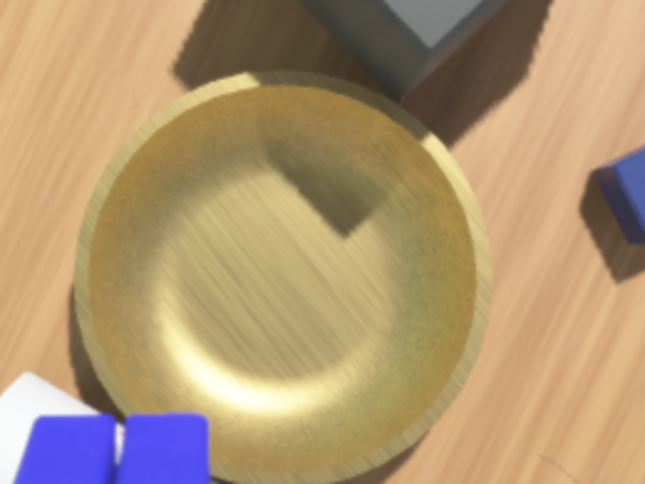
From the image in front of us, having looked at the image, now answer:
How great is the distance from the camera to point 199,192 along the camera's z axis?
0.655ft

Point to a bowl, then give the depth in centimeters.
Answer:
(286, 276), 20.1 centimeters

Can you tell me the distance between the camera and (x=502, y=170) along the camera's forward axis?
20.6cm

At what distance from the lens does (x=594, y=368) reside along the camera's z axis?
20.6cm

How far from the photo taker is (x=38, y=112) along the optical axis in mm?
203
